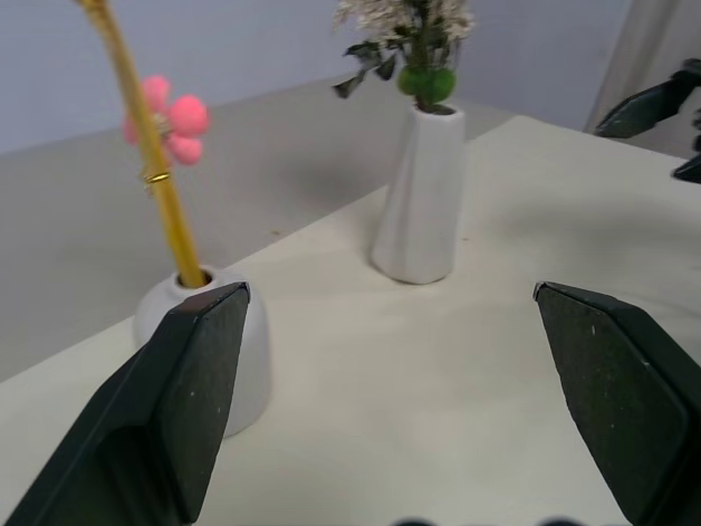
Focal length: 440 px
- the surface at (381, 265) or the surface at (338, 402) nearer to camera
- the surface at (338, 402)
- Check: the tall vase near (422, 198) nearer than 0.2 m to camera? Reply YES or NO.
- NO
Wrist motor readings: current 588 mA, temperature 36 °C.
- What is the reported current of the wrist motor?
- 588 mA
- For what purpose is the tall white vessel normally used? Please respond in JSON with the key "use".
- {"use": "holding flowers or plant stems"}
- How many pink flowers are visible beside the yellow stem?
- One pink flower
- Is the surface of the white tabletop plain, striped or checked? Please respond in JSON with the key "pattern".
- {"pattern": "plain"}
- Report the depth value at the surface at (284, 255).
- about 0.412 m
